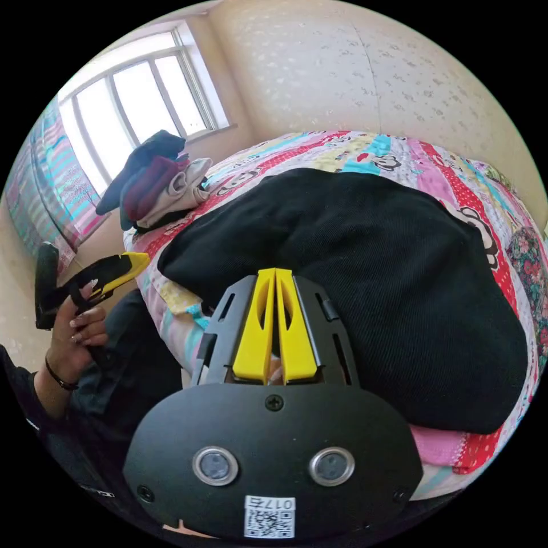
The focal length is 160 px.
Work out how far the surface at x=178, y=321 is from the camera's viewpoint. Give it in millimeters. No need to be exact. 192
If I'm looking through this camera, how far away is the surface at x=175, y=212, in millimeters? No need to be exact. 454
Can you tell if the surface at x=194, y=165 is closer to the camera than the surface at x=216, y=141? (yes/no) yes
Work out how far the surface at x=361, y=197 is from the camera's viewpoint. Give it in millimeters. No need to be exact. 208
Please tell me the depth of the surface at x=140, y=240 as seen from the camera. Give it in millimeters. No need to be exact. 434
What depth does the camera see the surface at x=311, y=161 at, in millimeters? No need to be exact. 468
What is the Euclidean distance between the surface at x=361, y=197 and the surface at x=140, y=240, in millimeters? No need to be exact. 650
